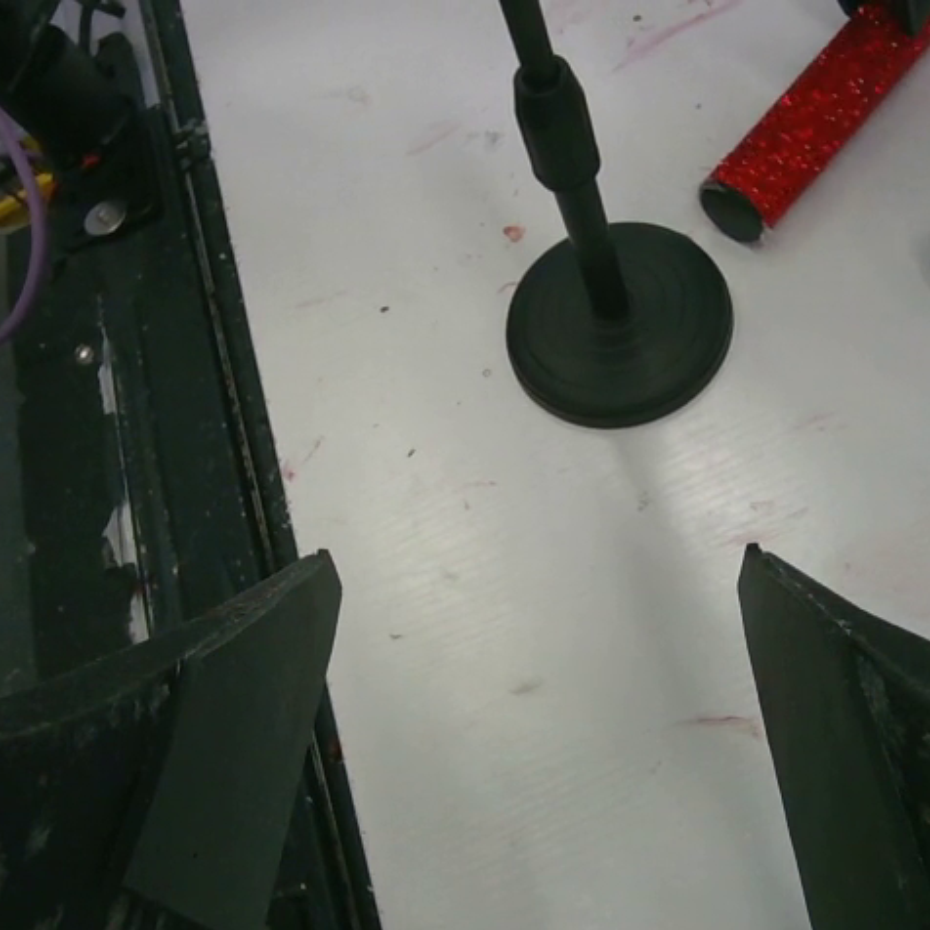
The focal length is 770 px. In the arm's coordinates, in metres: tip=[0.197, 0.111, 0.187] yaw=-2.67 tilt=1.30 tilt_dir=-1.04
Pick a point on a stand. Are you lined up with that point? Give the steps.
Stand: pixel (622, 313)
Spot straight below the gripper: (644, 699)
Gap right in the image ≈ 0.000 m
Gap up in the image ≈ 0.173 m
Image right, in the arm's axes = (cos(yaw), sin(yaw)) = (cos(-2.67), sin(-2.67)) = (-0.891, -0.454)
Image up, in the arm's axes = (-sin(yaw), cos(yaw)) = (0.454, -0.891)
Move = gap right × image right + gap up × image up = 0.000 × (-0.891, -0.454) + 0.173 × (0.454, -0.891) = (0.079, -0.154) m
New position = tip + move = (0.197, 0.111) + (0.079, -0.154) = (0.276, -0.043) m
Length of the move = √(0.079² + (-0.154)²) = 0.173 m
Lined up (within 0.02 m)? 0.173 ≥ 0.02, so no
